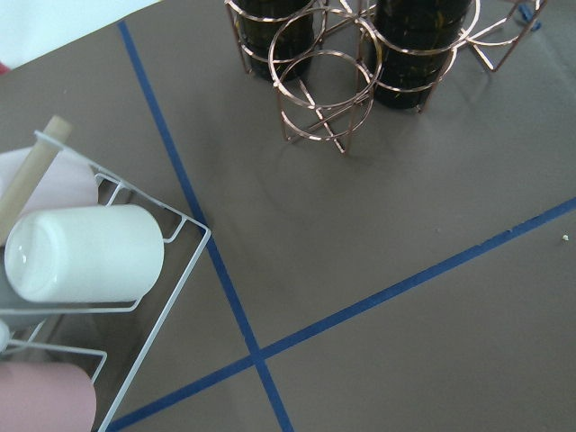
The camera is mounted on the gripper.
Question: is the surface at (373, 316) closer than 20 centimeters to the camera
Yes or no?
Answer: No.

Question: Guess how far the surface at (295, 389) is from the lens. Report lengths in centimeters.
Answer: Approximately 36.4 centimeters.

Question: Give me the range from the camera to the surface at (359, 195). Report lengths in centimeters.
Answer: Looks like 40.0 centimeters.

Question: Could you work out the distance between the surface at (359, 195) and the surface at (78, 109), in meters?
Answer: ~0.300 meters

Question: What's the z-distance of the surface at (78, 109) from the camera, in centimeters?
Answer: It's about 43.2 centimeters away.

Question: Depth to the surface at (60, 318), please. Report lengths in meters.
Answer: Somewhere near 0.385 meters.

